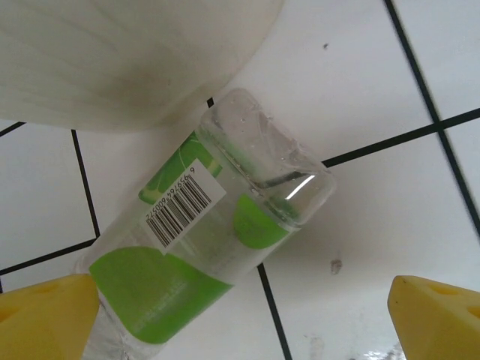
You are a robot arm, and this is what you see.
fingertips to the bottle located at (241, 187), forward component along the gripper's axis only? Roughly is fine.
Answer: I'd say 2 centimetres.
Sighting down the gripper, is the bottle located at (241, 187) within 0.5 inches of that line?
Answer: no
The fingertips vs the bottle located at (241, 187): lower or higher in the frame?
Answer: In the frame, the fingertips appear lower than the bottle located at (241, 187).
